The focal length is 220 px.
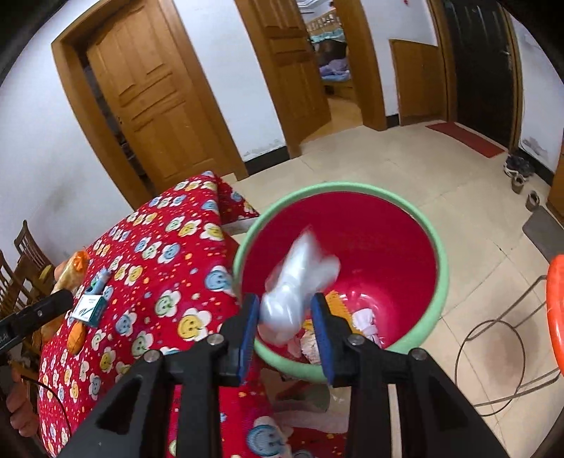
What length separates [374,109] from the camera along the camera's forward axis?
1.527m

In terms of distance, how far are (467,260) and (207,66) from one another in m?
1.761

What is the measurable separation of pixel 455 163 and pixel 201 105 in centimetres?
187.7

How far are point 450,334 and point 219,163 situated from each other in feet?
6.071

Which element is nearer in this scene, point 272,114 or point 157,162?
point 272,114

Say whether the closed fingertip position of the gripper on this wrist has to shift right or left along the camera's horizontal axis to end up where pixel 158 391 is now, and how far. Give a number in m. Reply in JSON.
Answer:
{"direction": "left", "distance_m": 0.042}

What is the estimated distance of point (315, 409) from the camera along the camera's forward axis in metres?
0.201

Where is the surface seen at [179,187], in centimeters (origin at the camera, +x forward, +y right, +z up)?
(43.4, -23.0, 12.9)

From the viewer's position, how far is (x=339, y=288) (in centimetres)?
42.6

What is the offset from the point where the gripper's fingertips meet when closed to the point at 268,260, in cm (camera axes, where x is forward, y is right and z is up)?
(18.3, -2.1, 1.4)

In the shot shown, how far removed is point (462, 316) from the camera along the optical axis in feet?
1.719

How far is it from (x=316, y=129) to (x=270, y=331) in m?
2.236

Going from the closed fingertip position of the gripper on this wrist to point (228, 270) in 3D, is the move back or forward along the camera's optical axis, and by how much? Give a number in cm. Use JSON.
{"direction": "forward", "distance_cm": 10.4}

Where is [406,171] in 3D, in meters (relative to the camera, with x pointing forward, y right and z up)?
(1.141, 0.782, 0.461)

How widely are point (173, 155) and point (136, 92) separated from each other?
68.9cm

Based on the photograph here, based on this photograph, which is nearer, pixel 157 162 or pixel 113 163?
pixel 113 163

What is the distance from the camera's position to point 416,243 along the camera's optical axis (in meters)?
0.227

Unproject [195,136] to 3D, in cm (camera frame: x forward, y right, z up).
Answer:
(146.6, -69.3, 86.5)

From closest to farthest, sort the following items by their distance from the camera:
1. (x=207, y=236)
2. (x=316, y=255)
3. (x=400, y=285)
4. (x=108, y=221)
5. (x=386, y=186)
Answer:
(x=316, y=255) → (x=207, y=236) → (x=400, y=285) → (x=386, y=186) → (x=108, y=221)

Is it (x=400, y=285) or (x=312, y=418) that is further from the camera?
(x=400, y=285)

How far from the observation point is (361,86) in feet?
4.918

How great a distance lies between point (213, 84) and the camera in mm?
1068

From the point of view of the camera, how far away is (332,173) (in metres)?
1.326

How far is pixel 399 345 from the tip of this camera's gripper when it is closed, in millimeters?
93

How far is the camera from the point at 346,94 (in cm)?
260.2

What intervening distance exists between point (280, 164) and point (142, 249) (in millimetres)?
1460

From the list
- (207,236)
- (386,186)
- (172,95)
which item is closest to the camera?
(207,236)
